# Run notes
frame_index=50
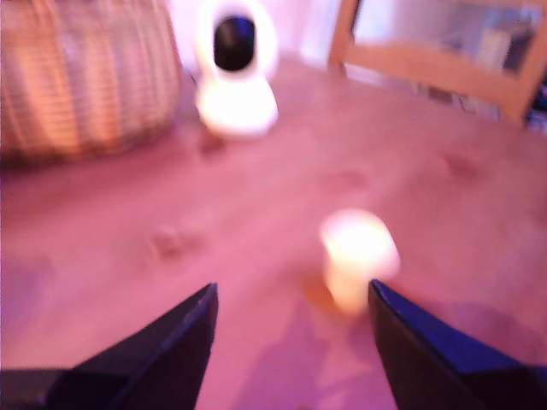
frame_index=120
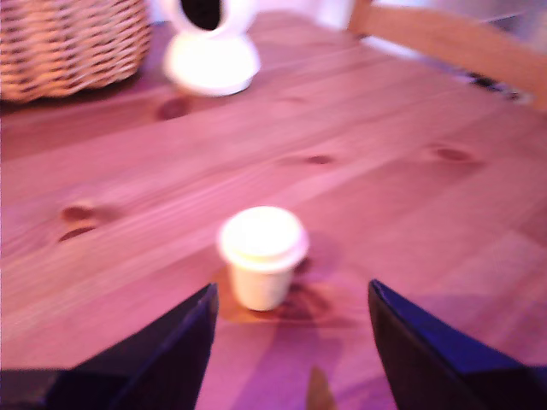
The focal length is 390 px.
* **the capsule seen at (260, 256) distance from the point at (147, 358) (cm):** 7.4
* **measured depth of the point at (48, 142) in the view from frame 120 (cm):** 28.1
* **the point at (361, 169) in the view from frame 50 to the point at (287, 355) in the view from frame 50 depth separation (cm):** 13.8
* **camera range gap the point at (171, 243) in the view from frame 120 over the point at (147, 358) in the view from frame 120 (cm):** 12.8
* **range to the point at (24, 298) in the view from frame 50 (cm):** 19.7
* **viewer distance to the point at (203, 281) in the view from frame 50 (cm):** 21.2
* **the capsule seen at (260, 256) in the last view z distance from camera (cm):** 15.4
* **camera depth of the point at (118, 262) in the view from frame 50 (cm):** 22.0
